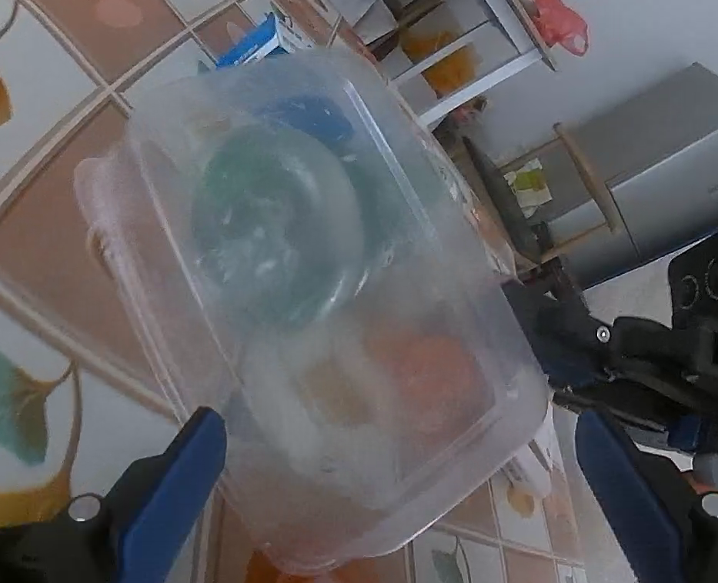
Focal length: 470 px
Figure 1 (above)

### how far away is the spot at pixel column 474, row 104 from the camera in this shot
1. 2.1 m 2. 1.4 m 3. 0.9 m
1.

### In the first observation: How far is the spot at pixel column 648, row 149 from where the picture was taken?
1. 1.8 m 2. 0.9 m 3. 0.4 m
1.

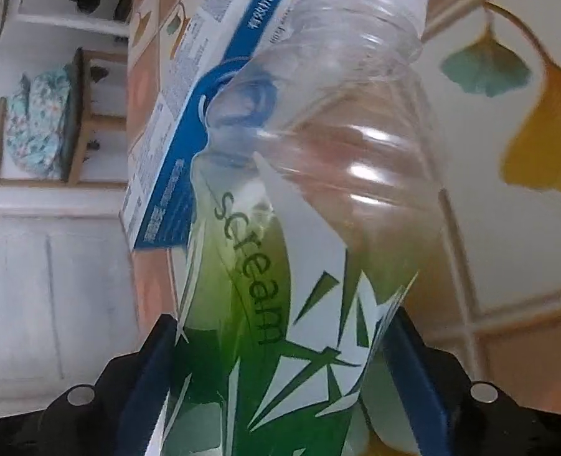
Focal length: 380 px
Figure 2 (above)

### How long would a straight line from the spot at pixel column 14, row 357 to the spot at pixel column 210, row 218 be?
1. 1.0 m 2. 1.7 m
2.

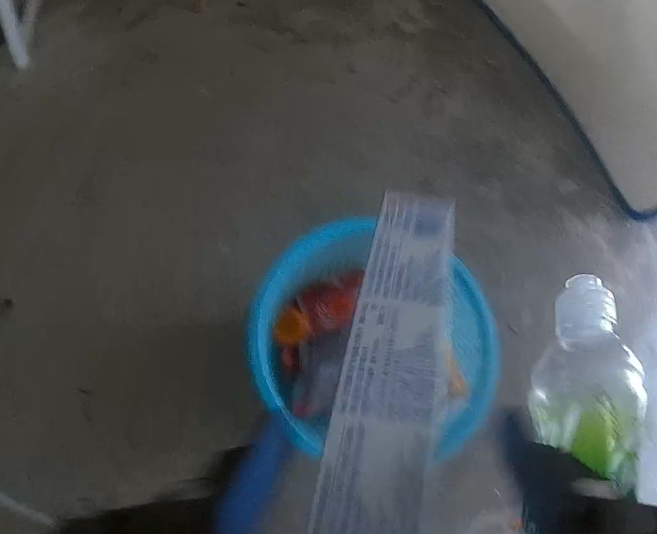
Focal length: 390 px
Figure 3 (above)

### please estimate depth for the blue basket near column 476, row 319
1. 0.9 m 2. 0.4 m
2.

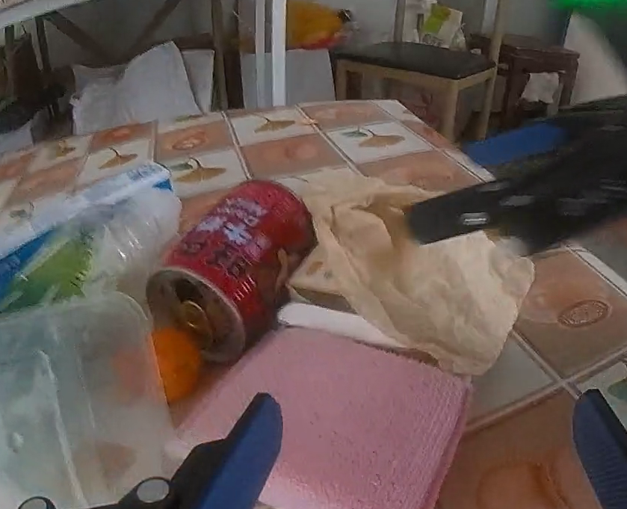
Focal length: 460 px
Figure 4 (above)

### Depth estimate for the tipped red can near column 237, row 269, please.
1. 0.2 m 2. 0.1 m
1.

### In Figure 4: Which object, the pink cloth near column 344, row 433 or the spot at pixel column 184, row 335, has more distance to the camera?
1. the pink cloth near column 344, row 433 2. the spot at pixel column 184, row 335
2.

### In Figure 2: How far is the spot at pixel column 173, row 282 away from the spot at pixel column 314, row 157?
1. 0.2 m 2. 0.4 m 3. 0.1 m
1.

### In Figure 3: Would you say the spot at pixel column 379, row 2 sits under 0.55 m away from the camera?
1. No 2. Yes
1.

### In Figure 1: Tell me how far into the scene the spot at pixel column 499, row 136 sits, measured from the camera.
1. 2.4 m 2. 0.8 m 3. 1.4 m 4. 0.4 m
1.

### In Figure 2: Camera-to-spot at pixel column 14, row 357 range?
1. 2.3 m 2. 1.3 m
2.

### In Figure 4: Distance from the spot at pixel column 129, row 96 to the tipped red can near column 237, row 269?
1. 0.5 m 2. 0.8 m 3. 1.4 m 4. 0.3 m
3.

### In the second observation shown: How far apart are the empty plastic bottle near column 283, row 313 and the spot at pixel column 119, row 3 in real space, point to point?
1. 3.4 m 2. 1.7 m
2.

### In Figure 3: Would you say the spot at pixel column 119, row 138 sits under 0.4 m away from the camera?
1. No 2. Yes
1.

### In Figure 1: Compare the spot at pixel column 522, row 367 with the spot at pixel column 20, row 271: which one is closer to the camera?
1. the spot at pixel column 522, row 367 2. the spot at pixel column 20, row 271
2.

